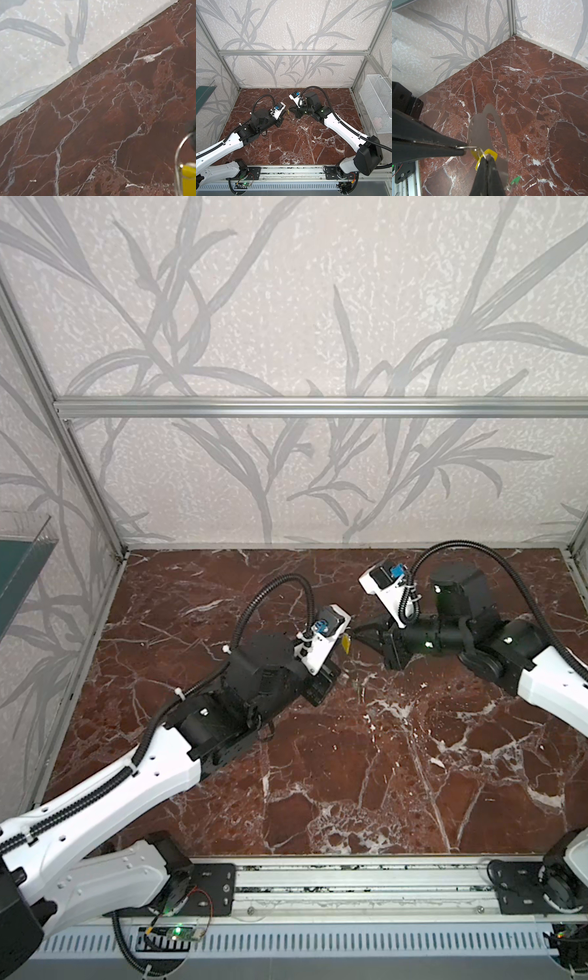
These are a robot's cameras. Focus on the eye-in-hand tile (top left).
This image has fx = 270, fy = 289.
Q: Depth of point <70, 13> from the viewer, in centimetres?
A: The camera is 58.7 centimetres from point <70, 13>.
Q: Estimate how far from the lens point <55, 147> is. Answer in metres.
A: Around 0.510 metres.
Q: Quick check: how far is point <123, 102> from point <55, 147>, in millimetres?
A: Roughly 132 millimetres in a straight line.
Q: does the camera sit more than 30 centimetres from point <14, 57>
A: Yes
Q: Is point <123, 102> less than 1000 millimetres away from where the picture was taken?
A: Yes
